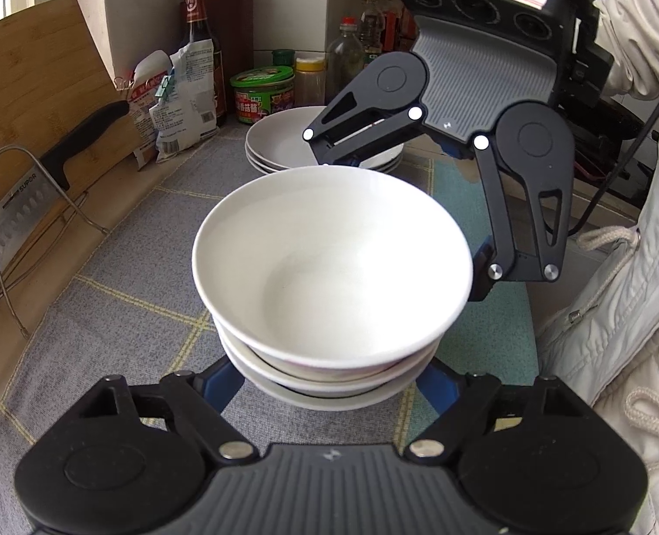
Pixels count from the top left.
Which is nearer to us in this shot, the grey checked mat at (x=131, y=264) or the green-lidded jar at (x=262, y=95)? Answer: grey checked mat
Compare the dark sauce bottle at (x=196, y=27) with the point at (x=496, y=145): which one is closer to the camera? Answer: point at (x=496, y=145)
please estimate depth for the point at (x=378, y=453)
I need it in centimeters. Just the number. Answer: 5.6
